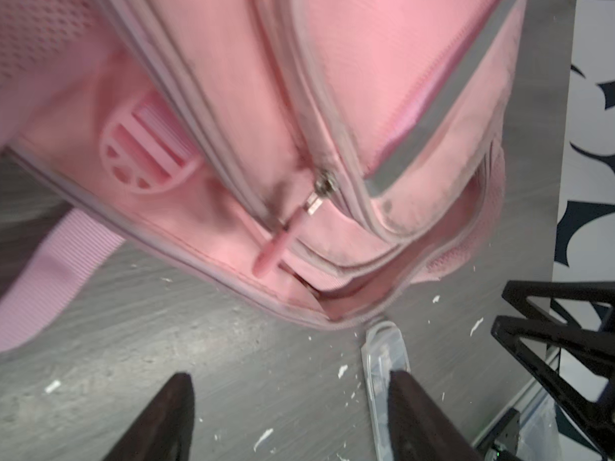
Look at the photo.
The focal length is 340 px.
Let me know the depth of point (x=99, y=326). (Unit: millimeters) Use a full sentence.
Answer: Measured from the camera, point (x=99, y=326) is 152mm away.
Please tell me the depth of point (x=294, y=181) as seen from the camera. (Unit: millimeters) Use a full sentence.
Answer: Point (x=294, y=181) appears at a camera distance of 124mm.
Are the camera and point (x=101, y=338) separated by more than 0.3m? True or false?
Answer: false
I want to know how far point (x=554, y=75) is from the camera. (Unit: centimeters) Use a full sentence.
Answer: In camera coordinates, point (x=554, y=75) has a depth of 51.7cm.
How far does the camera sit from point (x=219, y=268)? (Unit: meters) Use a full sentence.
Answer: The depth of point (x=219, y=268) is 0.139m.
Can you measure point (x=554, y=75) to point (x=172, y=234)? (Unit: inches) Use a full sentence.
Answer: A straight line from point (x=554, y=75) to point (x=172, y=234) would be 24.2in long.
